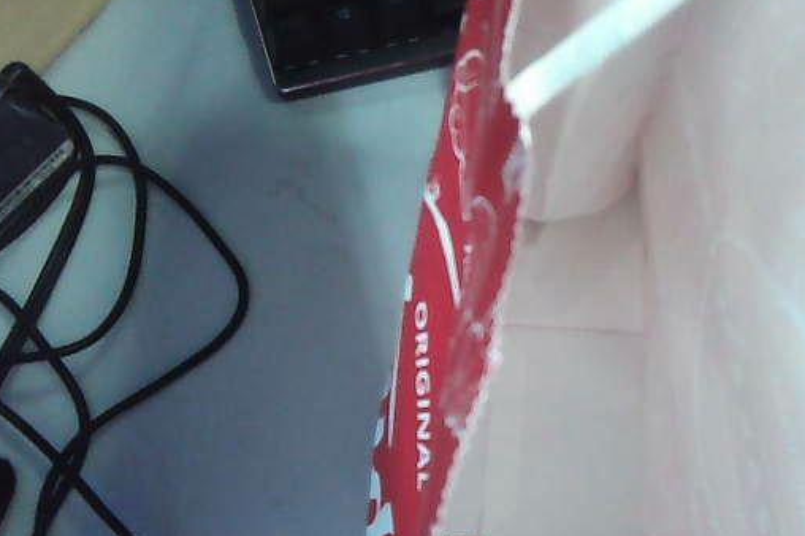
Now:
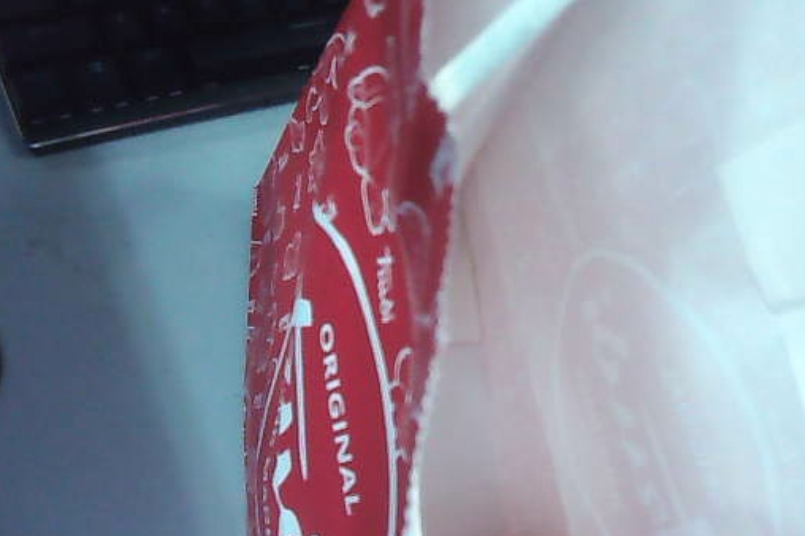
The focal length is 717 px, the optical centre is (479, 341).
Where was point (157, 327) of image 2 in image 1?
[383, 270]
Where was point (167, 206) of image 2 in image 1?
[397, 153]
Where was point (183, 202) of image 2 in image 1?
[412, 149]
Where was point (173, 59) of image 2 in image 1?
[414, 6]
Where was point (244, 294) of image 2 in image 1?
hidden
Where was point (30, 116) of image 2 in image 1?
[283, 62]
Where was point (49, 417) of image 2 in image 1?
[287, 346]
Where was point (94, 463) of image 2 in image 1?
[322, 393]
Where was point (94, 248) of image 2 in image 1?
[332, 191]
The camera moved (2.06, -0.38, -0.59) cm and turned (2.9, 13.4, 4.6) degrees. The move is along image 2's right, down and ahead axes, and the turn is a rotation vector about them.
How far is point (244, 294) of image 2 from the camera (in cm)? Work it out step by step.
Same point in image 1: hidden, so can't triangulate
Depth by eye ~ 34.2 cm
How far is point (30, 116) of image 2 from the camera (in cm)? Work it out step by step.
Same point in image 1: (283, 62)
Lens distortion: small
Without the rotation = (283, 62) rotated by (-2.9, -13.4, -4.6) degrees = (69, 102)
Parallax in x = 69 - 30 = 39 px
Pixels from centre = 69 - 479 = -410 px
Depth = (focal length * move right - pixels from centre * move ahead) / parallax = (717 * 2.06 - (-410) * (-0.59)) / 39 = (1477.02 - 241.9) / 39 = 1235.12 / 39 = 31.7 cm
